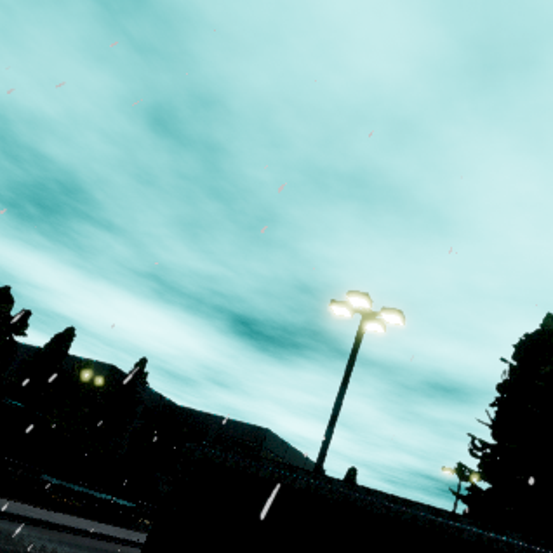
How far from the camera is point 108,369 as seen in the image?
76.1 metres

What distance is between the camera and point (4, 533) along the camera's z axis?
80.7ft

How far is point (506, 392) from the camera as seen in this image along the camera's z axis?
24.2 metres

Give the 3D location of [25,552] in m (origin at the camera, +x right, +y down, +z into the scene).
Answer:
(-8.67, 9.84, 21.75)

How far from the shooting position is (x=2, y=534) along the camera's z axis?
24001 millimetres

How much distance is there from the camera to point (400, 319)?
17030mm

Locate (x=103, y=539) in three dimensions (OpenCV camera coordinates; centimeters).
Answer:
(-945, 1508, 3420)

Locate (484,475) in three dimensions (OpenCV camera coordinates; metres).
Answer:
(8.94, 8.44, 22.88)

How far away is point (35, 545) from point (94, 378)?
28.5 m

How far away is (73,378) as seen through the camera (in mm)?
69322

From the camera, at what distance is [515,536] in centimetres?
493

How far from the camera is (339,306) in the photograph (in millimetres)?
17919

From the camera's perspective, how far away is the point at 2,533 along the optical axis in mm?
24443
